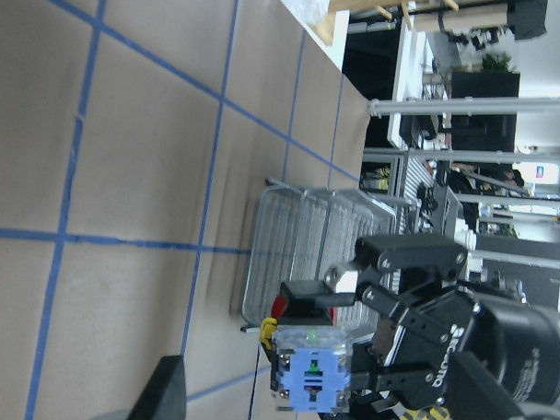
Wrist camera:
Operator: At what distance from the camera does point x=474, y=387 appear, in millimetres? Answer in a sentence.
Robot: Point x=474, y=387 sits 123 mm from the camera.
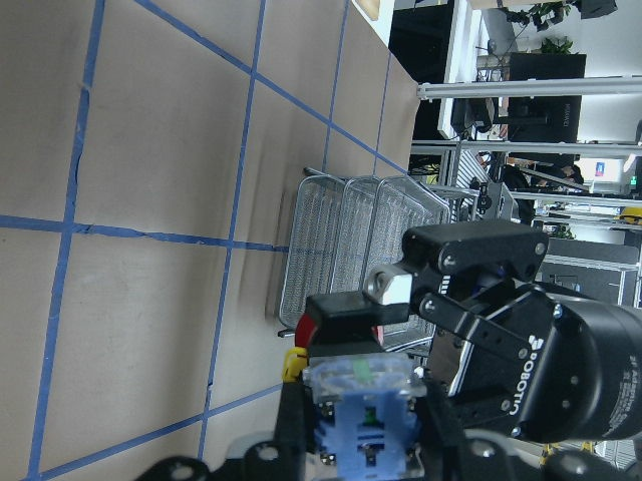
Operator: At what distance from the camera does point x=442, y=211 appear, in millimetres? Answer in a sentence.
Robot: Point x=442, y=211 sits 917 mm from the camera.
